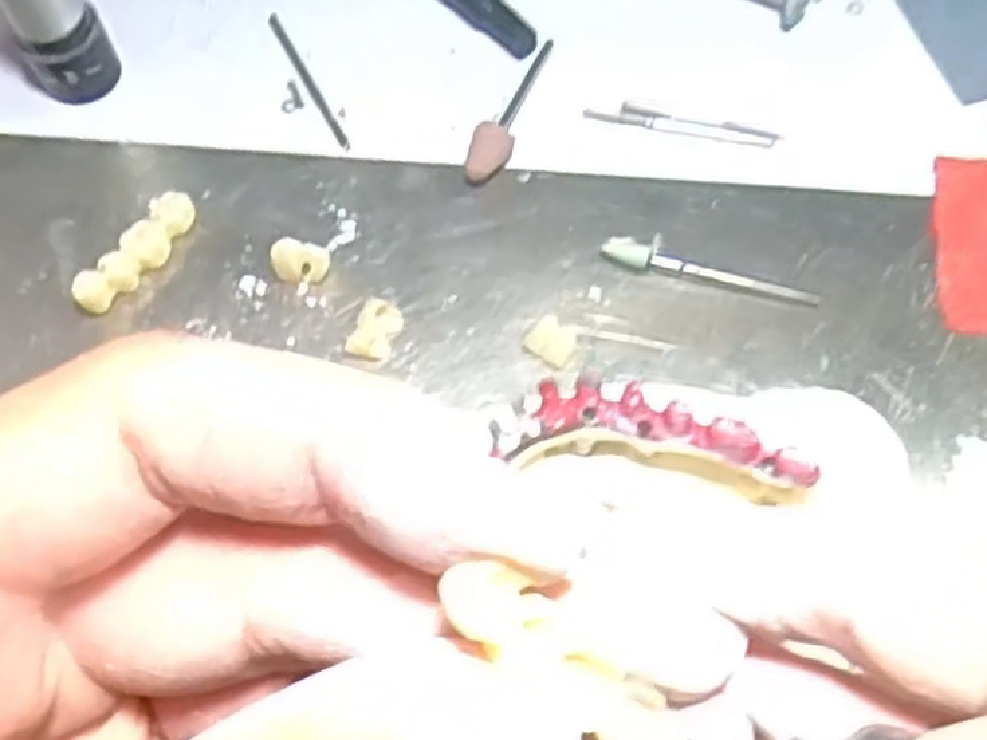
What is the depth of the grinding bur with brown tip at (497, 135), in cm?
23.8
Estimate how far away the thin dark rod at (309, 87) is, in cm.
24.6
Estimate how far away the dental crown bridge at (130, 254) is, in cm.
22.4
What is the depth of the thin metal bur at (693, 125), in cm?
23.9
